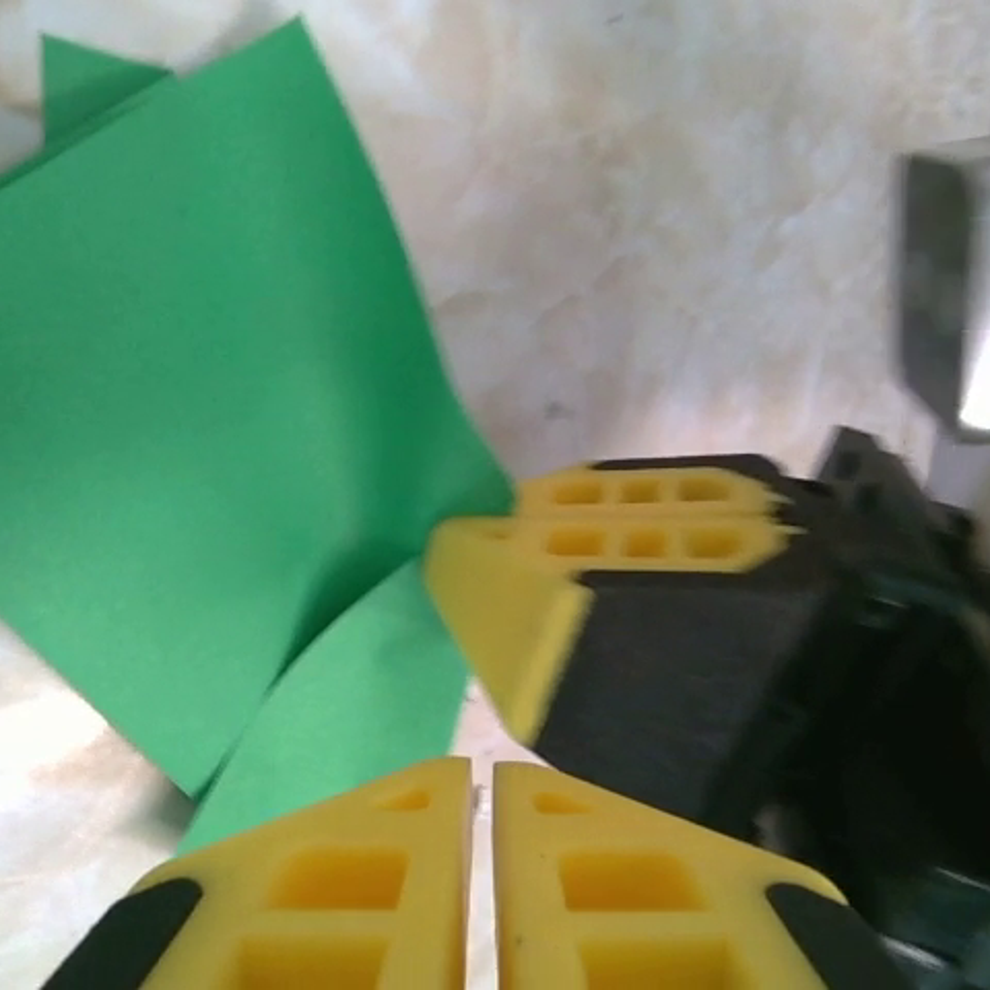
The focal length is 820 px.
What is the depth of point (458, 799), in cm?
8.0
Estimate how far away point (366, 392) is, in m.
0.16
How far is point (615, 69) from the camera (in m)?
0.21
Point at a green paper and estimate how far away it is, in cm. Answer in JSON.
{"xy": [145, 390], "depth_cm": 13.1}
